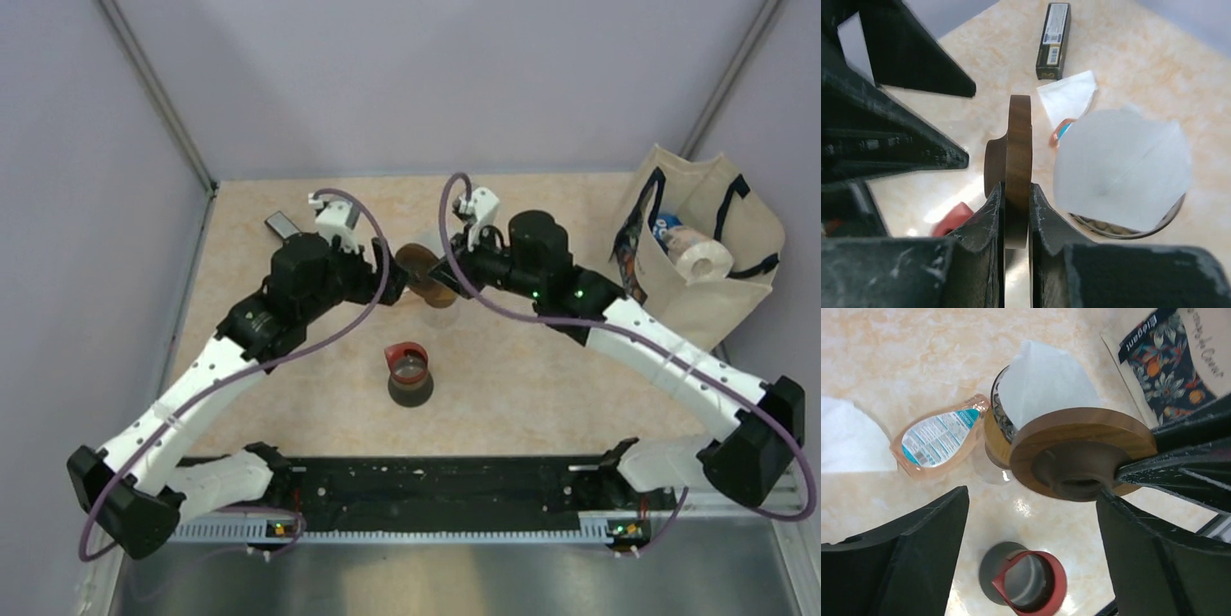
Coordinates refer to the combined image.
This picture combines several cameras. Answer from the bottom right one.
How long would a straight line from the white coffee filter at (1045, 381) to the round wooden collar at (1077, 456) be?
14.0 centimeters

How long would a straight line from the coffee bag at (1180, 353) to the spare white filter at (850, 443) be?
59.6 centimeters

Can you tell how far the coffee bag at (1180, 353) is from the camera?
48.2 centimeters

